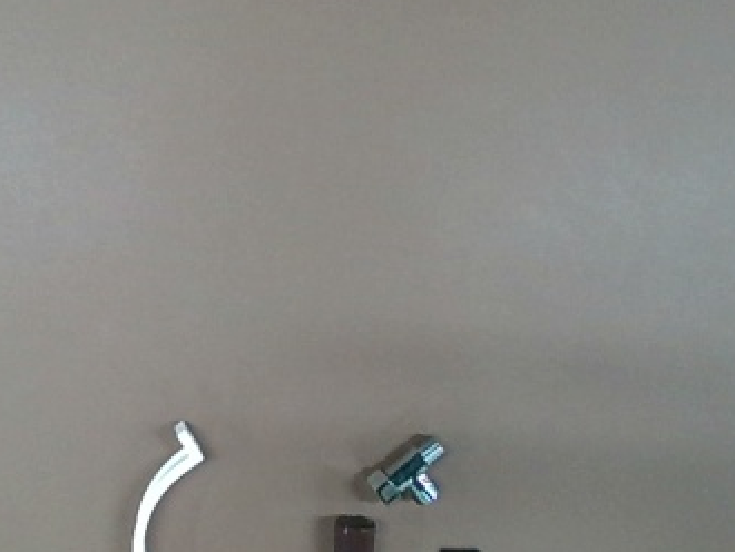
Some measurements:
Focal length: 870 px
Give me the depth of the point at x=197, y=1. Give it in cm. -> It's about 60.2 cm away.
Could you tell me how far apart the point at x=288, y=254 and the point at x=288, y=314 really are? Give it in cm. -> Approximately 4.4 cm.
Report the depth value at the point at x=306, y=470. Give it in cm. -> Its depth is about 63.3 cm.
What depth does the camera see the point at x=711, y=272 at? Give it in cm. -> It's roughly 69.0 cm from the lens.
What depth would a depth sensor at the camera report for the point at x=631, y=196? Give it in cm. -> Roughly 67.4 cm.
